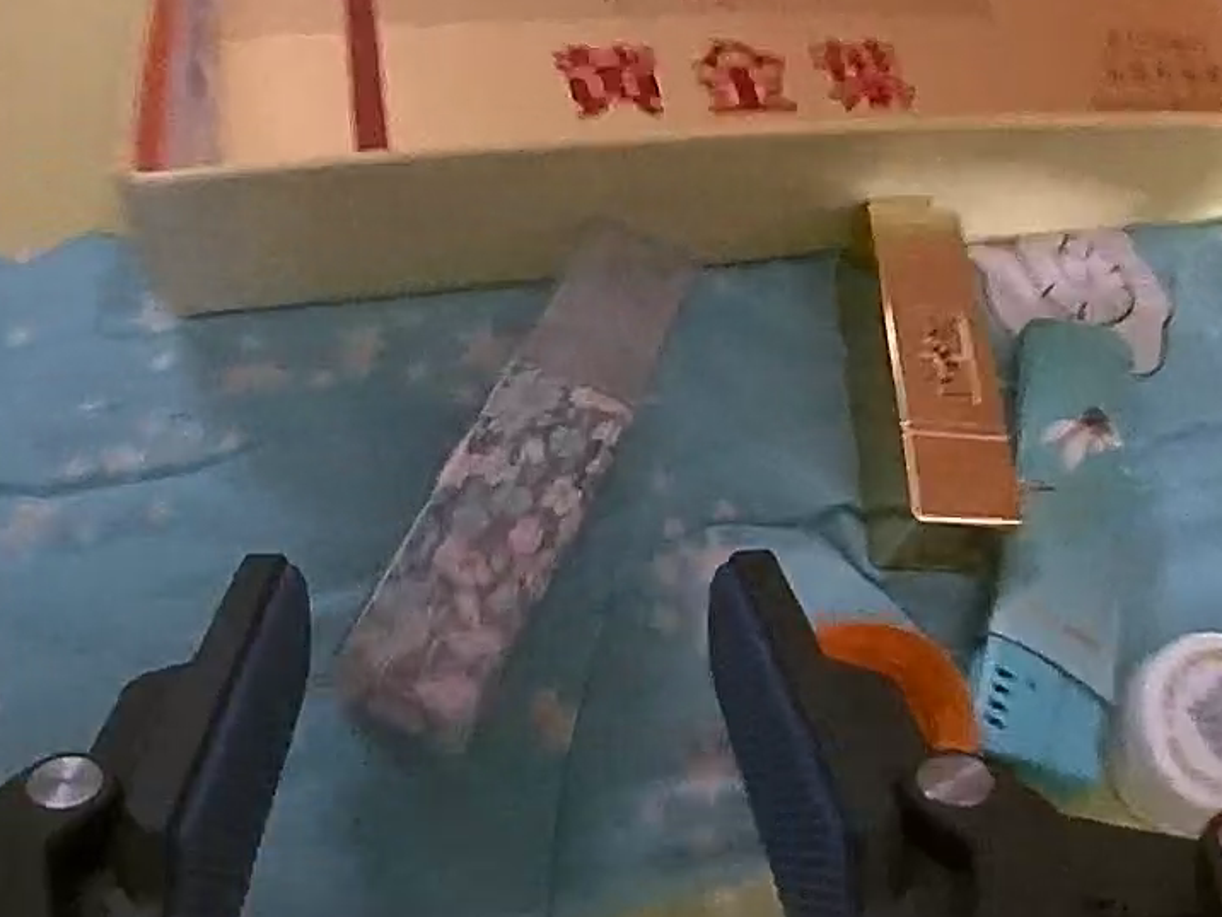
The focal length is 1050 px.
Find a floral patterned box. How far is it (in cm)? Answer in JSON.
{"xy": [526, 482], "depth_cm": 13.5}
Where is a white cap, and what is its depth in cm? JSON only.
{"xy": [1204, 721], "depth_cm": 12.0}
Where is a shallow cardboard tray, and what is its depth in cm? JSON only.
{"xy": [782, 209], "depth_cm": 17.1}
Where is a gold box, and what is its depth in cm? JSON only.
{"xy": [944, 388], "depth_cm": 14.9}
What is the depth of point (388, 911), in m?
0.115
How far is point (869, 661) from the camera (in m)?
0.128
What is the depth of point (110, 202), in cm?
18.2
